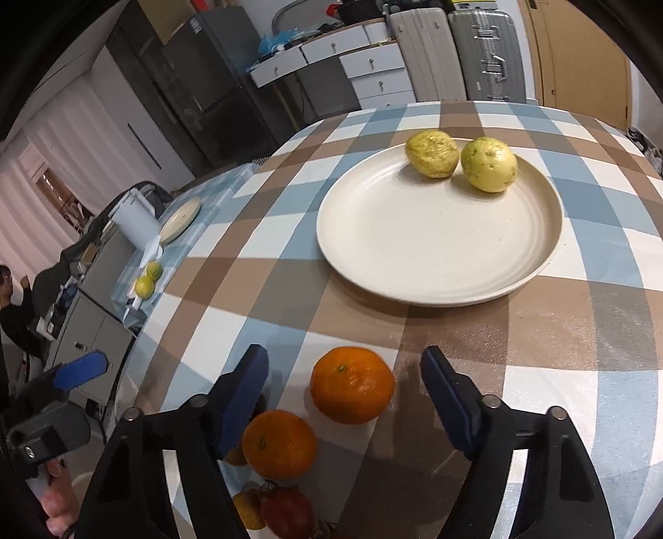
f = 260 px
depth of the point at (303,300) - 196 mm
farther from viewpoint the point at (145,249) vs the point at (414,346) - the point at (145,249)
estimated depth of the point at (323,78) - 1487 mm
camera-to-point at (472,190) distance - 193 mm
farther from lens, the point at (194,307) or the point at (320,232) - the point at (194,307)
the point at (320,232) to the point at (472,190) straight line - 139 mm
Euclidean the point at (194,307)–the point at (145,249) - 648 mm
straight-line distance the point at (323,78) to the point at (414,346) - 2150 mm
